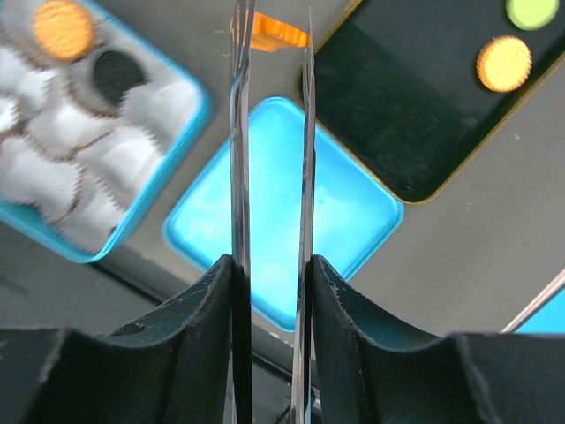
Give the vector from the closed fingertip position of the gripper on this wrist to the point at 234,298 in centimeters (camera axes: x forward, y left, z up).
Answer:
(-3.0, 1.3, -0.8)

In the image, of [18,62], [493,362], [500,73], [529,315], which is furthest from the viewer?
[529,315]

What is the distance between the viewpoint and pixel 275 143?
34.2 centimetres

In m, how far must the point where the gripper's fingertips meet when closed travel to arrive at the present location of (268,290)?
0.231

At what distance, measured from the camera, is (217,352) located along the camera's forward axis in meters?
0.089

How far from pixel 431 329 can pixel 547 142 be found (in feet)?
0.783

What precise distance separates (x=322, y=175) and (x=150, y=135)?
16.7 centimetres

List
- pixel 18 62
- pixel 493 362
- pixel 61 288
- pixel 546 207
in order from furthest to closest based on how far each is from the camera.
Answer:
1. pixel 546 207
2. pixel 61 288
3. pixel 18 62
4. pixel 493 362

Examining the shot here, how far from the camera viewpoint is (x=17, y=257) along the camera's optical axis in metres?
0.344

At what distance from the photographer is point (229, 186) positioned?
0.345 metres

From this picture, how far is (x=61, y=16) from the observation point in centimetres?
29.3

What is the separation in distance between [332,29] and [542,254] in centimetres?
33.8

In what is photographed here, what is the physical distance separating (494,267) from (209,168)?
0.332 metres

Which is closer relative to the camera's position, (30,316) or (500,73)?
(500,73)

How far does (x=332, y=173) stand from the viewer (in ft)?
1.153

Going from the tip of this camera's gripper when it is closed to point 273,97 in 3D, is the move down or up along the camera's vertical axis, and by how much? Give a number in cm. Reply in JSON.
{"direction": "up", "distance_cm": 13.3}

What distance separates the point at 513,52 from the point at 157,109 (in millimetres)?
342

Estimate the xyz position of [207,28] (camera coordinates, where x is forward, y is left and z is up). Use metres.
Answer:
(0.317, 0.069, 0.172)

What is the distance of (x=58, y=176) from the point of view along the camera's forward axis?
309 millimetres

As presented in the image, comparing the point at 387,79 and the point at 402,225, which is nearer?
the point at 387,79

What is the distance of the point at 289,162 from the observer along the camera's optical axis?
1.136 ft

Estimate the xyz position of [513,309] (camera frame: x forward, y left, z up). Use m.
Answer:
(0.399, -0.270, -0.110)

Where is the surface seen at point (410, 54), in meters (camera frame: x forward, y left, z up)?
(0.332, -0.125, 0.156)

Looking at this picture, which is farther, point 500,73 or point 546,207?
point 546,207

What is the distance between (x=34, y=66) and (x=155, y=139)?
0.368 ft

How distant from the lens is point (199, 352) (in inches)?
2.70

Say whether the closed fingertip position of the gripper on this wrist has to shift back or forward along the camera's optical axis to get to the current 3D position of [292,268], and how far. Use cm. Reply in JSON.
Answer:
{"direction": "forward", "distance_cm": 21.9}
